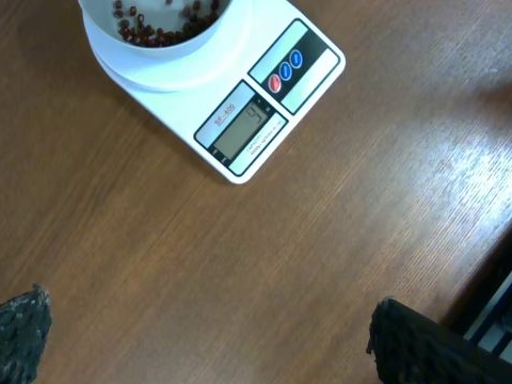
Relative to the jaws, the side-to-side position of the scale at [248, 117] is 3 cm right.
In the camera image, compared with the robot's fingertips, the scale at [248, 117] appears higher.
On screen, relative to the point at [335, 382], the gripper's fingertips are higher.
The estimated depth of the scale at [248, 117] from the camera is 30 cm.
